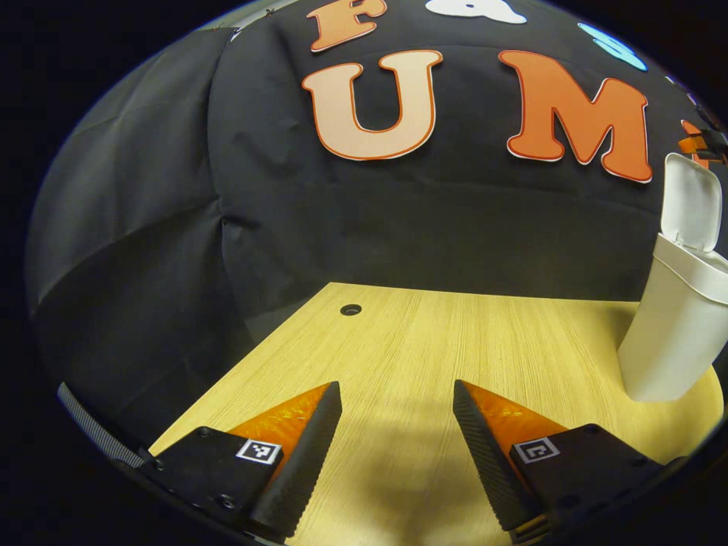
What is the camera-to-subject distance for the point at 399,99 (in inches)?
15.04

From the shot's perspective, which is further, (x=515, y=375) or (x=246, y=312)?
(x=246, y=312)

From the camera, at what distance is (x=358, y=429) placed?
29.2cm

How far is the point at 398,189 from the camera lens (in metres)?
0.501

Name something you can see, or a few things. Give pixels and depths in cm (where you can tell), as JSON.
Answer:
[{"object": "desk", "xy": [404, 345], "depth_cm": 45.7}, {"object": "garbage bin", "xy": [680, 322]}]

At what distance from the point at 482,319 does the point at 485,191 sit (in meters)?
0.312

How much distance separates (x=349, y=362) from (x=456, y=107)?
23.21 inches

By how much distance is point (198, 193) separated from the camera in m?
0.448

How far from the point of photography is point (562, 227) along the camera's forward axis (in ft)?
1.323

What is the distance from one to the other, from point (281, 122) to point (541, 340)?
31.29 inches

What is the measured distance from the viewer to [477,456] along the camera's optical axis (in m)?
0.079

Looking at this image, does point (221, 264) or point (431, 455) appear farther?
point (221, 264)

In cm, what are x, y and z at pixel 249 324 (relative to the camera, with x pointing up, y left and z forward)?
(-16.5, 33.6, 65.6)

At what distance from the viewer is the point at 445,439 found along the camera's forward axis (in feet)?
0.830

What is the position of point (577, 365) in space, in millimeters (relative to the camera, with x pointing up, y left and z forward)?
(-192, -384, 301)

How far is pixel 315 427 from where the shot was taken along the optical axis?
9.5 cm

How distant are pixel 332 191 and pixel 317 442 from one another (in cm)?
55.8

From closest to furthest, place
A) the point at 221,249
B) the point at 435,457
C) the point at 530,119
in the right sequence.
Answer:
the point at 435,457 < the point at 530,119 < the point at 221,249
